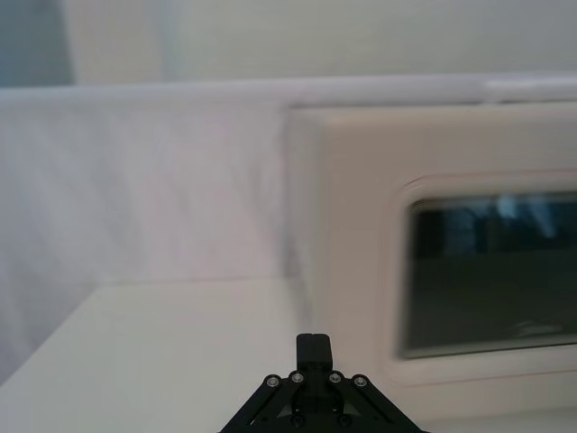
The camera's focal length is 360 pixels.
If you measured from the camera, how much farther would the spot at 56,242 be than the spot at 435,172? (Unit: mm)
About 297 mm
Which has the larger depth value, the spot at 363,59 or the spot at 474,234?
The spot at 363,59
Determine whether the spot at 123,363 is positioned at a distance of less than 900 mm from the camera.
Yes
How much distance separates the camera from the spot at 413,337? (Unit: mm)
About 256 mm
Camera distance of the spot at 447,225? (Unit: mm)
About 232 mm
